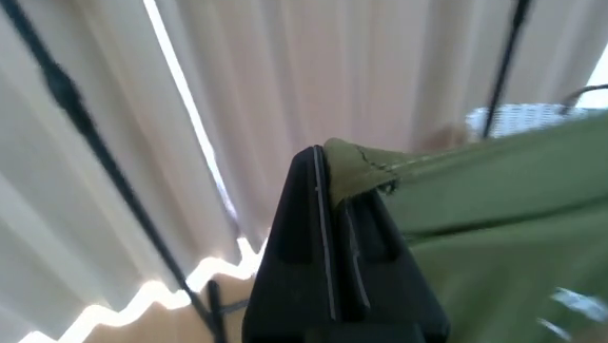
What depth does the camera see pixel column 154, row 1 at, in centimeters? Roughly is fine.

66

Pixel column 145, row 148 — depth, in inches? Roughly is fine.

32

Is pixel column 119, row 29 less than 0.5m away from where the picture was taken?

no

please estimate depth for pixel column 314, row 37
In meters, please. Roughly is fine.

0.79

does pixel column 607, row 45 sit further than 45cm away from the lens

yes

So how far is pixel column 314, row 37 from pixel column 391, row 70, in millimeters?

233

